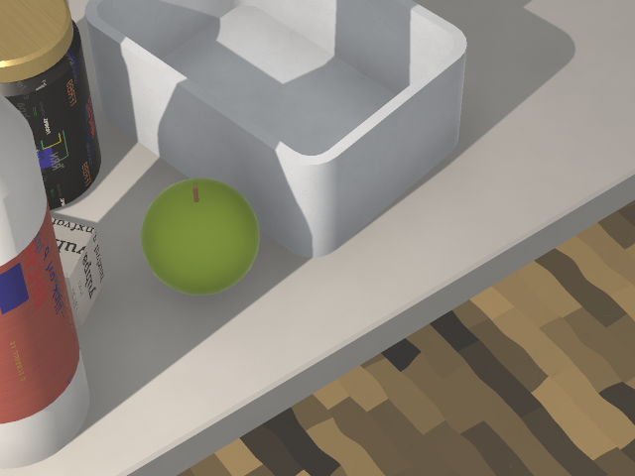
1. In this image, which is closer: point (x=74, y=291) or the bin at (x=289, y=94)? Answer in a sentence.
Point (x=74, y=291) is closest.
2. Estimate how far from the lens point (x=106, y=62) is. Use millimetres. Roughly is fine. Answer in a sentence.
The depth is 854 mm.
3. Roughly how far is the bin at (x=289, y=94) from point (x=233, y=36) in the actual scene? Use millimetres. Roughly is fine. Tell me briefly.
62 mm
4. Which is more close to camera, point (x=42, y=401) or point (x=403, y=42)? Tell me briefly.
Looks like point (x=42, y=401).
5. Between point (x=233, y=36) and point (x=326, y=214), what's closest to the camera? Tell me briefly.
point (x=326, y=214)
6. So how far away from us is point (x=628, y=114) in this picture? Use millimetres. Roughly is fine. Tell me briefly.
Depth: 896 mm.
